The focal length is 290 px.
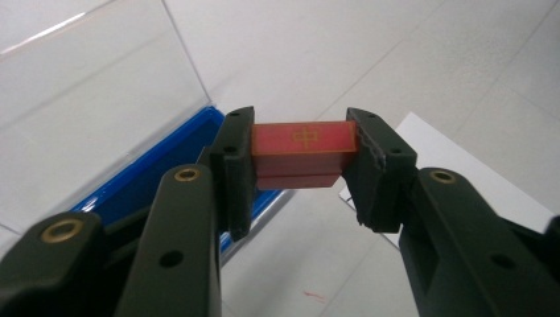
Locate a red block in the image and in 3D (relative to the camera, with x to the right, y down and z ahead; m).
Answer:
(301, 155), at (0.007, -0.001, 0.098)

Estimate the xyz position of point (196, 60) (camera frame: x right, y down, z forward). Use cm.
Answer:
(-7.3, -8.6, 24.8)

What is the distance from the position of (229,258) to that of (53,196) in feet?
0.404

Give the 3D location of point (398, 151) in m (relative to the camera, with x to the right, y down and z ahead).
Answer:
(0.034, -0.002, 0.084)

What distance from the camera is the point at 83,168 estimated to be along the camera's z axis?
0.197 m

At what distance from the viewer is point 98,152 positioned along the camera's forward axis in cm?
20.3

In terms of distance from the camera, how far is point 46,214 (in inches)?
7.15

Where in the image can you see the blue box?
(159,173)

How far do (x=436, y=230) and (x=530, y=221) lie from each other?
0.212m

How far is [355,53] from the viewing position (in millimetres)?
268

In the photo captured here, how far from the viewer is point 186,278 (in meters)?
0.049

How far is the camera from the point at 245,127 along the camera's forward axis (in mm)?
96

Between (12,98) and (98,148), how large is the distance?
0.081 m

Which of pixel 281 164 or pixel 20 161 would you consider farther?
pixel 20 161

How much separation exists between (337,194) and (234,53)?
15.3 cm

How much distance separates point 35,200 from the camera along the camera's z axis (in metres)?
0.185

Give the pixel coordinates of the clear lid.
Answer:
(99, 99)

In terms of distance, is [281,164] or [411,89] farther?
[411,89]

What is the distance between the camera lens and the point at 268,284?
177 millimetres

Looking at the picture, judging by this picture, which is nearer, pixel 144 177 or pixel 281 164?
pixel 281 164
